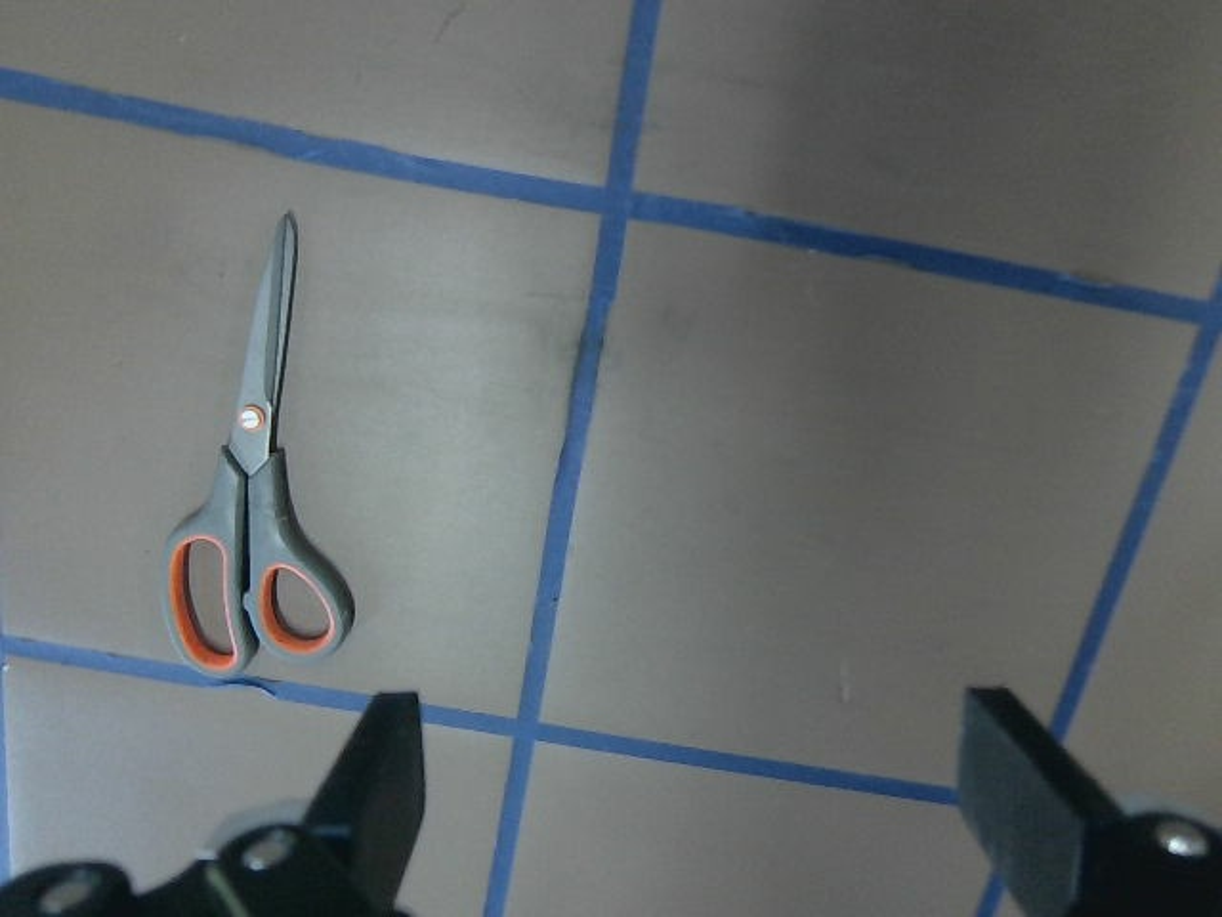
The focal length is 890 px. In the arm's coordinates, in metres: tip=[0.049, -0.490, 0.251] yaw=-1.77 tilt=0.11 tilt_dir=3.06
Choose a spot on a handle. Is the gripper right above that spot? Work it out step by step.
Handle: at (277, 545)
Going straight down, the gripper lands at: (656, 369)
Offset right in the picture ≈ -0.180 m
Offset up in the picture ≈ -0.082 m
Picture right, in the arm's axes = (cos(yaw), sin(yaw)) = (cos(-1.77), sin(-1.77)) = (-0.198, -0.980)
Picture up, in the arm's axes = (-sin(yaw), cos(yaw)) = (0.980, -0.198)
Move = offset right · picture right + offset up · picture up = -0.180 · (-0.198, -0.980) + (-0.082) · (0.980, -0.198) = (-0.045, 0.193) m
Target = tip + move = (0.049, -0.490) + (-0.045, 0.193) = (0.004, -0.297) m
Distance to move = √((-0.045)² + 0.193²) = 0.198 m
Lined up (within 0.02 m)? 0.198 ≥ 0.02, so no
